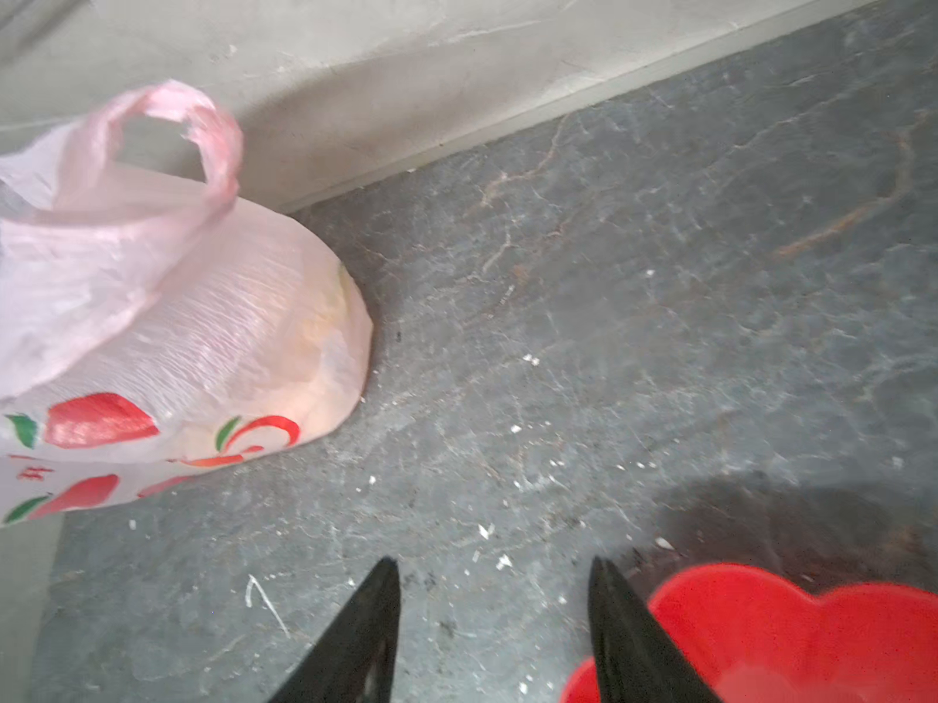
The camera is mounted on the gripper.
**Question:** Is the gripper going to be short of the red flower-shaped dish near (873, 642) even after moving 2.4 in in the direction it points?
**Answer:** no

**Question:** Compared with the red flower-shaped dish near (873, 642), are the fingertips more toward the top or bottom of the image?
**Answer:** top

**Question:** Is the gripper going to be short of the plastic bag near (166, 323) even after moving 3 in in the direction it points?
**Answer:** yes

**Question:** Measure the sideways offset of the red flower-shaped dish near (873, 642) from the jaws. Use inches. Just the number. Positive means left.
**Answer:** -7.1

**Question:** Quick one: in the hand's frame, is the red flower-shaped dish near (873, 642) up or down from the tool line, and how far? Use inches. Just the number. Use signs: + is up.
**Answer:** -4.4

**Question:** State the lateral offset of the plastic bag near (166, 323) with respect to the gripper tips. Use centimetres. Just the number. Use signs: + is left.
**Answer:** 16.7

